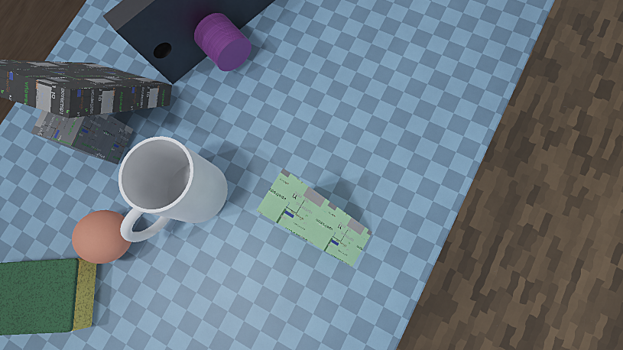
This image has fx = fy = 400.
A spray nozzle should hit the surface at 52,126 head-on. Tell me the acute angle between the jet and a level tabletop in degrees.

90

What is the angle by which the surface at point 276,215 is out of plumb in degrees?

39

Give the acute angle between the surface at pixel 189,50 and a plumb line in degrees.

0

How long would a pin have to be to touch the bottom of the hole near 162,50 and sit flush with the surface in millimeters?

14

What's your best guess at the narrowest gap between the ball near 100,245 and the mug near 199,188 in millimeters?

17

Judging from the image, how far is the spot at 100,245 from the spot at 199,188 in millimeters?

123

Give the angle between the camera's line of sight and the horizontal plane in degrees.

75

